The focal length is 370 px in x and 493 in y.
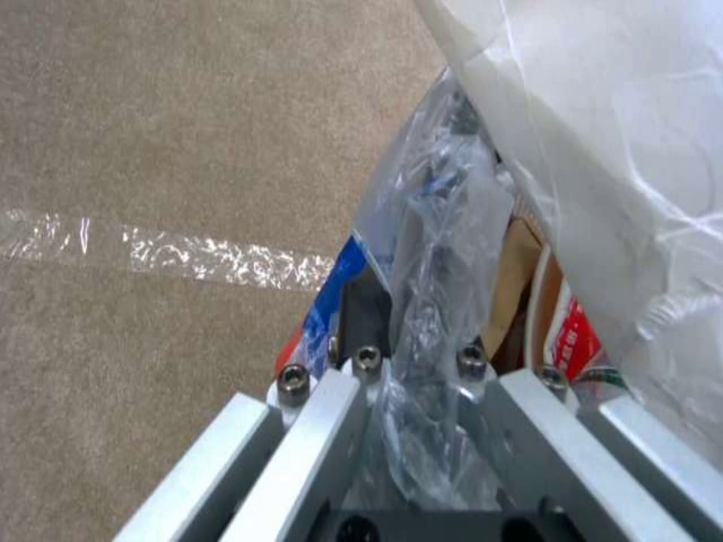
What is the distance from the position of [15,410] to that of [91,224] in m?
0.154

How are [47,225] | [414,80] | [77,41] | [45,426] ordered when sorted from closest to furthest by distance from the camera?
1. [45,426]
2. [47,225]
3. [77,41]
4. [414,80]

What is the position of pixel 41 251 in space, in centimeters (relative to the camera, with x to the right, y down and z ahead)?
(-33.2, -1.2, 37.8)

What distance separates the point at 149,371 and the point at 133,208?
151 mm

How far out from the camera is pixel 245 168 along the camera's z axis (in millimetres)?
504

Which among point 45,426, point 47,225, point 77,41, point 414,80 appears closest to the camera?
point 45,426

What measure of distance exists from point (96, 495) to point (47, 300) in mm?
155

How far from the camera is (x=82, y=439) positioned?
1.108 ft

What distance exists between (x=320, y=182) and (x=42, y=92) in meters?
0.345

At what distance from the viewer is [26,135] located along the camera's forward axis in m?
0.411

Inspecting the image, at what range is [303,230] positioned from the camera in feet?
1.662

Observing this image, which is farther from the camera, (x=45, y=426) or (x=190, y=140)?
(x=190, y=140)

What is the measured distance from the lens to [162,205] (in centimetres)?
44.2

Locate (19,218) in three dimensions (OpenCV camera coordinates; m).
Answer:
(-0.356, -0.038, 0.380)

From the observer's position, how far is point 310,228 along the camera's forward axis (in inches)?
20.14

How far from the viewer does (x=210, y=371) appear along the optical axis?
399 mm

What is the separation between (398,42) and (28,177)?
2.043 feet

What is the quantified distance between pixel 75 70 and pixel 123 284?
235mm

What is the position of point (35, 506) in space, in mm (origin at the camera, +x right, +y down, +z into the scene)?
(-279, 155, 311)

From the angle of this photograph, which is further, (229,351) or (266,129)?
(266,129)

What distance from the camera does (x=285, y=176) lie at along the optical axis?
1.724 ft

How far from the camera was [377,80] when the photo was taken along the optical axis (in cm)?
67.5
